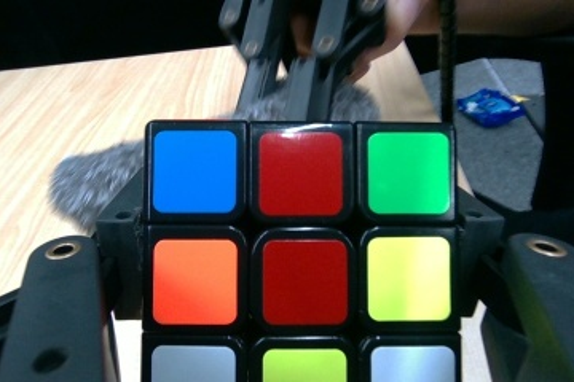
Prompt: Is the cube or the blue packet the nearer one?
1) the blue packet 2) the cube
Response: 2) the cube

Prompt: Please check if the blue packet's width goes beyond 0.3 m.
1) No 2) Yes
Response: 1) No

